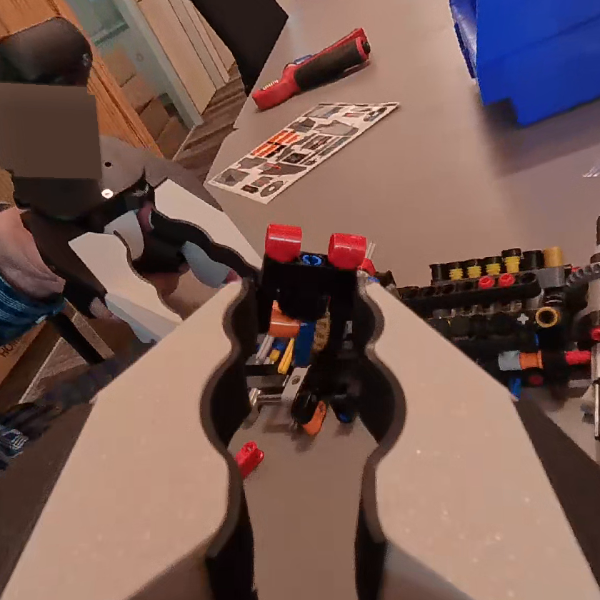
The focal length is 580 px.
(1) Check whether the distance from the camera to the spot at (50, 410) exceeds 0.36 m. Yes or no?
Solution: Yes
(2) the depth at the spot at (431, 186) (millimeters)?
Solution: 396
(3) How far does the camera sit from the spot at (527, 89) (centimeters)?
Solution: 38
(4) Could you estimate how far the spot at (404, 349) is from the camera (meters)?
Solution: 0.11
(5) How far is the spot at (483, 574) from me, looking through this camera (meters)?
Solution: 0.06
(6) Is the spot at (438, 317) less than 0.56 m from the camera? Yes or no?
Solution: Yes
